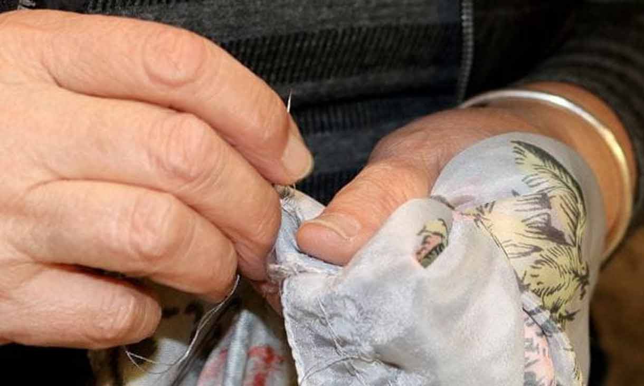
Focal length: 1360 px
- What's the depth of the silver bangle bracelet located at (597, 127) in this frame? I need it in inches.
- 16.8 in
